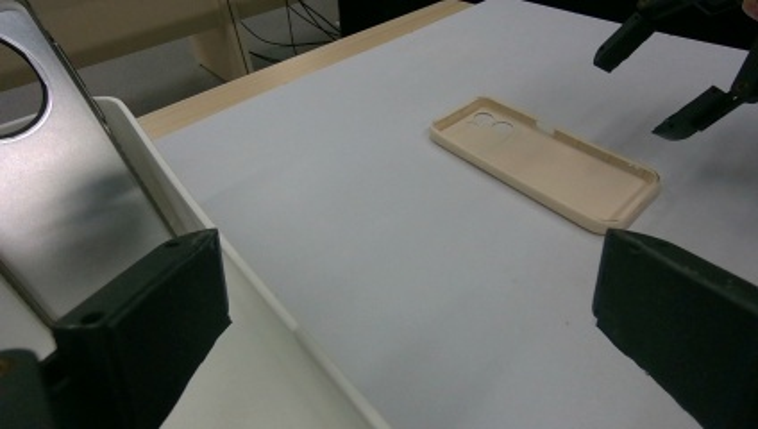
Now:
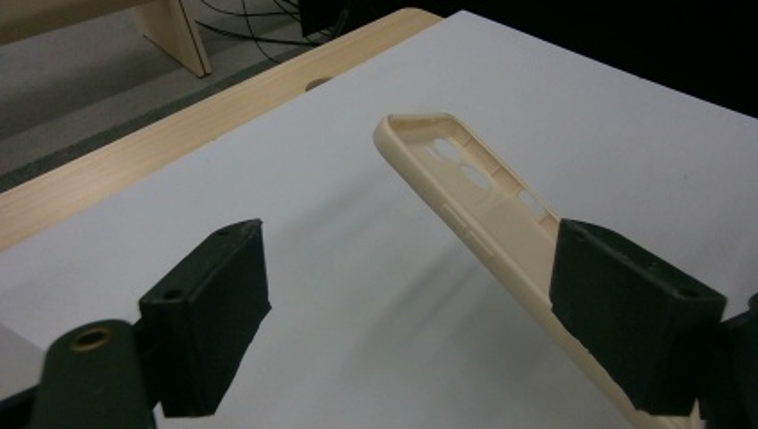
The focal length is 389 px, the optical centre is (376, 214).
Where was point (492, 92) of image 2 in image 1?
[521, 50]
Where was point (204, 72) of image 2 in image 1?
hidden
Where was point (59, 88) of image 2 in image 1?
hidden
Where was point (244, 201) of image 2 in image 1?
[307, 122]
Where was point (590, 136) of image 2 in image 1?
[613, 77]
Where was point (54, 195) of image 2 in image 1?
[150, 127]
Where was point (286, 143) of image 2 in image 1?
[341, 86]
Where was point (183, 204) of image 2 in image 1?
[257, 124]
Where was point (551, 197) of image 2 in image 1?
[576, 117]
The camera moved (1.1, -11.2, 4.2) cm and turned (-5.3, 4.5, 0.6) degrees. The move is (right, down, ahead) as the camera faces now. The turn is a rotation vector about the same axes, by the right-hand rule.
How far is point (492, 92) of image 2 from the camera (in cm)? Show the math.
Match in image 1: (521, 50)
Lens distortion: small
With the camera's turn undone = (521, 50) rotated by (5.3, -4.5, -0.6) degrees = (491, 9)
Parallax in y = 9 - 92 = -83 px
Pixels from centre = 9 - 214 = -205 px
Depth = (focal length · move down - pixels from centre · move ahead) / parallax = (389 · (-11.2) - (-205) · 4.2) / (-83) = (-4356.8 - (-861)) / (-83) = -3495.8 / (-83) = 42.1 cm
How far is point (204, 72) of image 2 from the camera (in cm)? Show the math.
Match in image 1: hidden, so can't triangulate
Estimated depth ≈ 163.2 cm
